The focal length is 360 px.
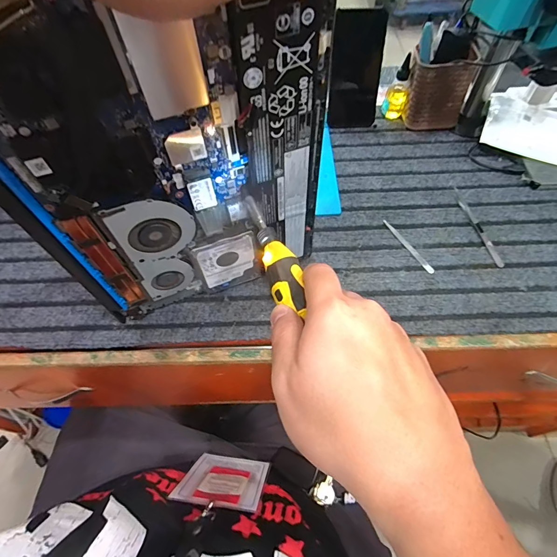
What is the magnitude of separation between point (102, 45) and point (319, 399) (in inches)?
8.79

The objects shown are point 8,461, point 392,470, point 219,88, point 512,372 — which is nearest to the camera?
point 392,470

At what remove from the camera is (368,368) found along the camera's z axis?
181 millimetres

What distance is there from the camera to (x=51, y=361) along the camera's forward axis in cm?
42.3

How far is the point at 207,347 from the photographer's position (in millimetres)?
424

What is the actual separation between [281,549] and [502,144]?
2.022ft

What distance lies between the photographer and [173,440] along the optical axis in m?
0.56

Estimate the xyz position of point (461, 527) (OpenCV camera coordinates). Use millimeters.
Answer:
(82, 111, 159)

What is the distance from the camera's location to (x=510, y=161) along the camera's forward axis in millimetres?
553

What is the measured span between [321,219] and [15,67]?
383 mm

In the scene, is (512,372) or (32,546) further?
(512,372)

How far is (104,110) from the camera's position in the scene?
0.733ft

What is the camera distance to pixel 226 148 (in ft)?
0.92

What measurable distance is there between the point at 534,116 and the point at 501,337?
0.40 meters

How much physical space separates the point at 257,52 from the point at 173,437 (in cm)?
54.2

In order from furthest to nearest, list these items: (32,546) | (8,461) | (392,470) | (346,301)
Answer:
(8,461), (32,546), (346,301), (392,470)

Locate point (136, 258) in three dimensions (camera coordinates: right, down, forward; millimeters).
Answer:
(-136, -19, 341)

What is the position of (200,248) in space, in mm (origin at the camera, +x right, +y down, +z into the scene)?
(-81, -31, 369)

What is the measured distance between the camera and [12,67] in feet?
0.61

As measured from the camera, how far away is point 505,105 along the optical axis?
0.59 metres

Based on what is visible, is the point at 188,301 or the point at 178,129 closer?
the point at 178,129

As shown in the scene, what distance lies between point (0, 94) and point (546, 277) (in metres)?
0.56

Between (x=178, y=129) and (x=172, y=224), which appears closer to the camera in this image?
(x=178, y=129)
